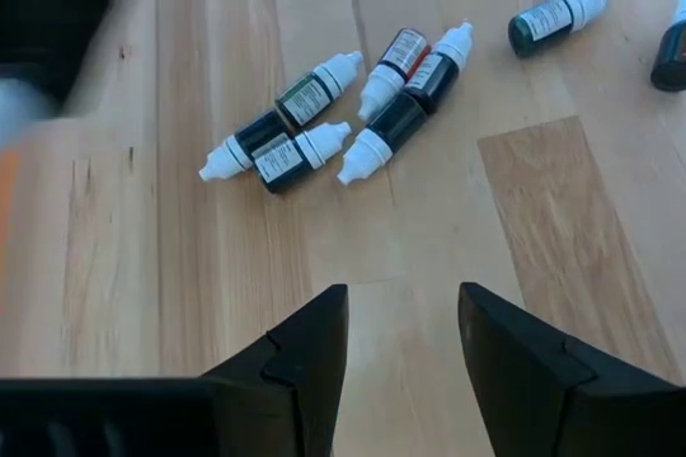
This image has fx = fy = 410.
**Question:** To narrow the gripper's gap from the white cap at pixel 367,156, is a move to the left or to the right needed?
[a] left
[b] right
**Answer:** [a]

**Question:** which way does the white cap at pixel 367,156 move in the image to get to the small vial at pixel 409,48, up or down?
[a] up
[b] down
**Answer:** [a]

**Question:** i'm wondering: would 23 centimetres forward take the fingertips past the small vial?
[a] No
[b] Yes
**Answer:** [b]

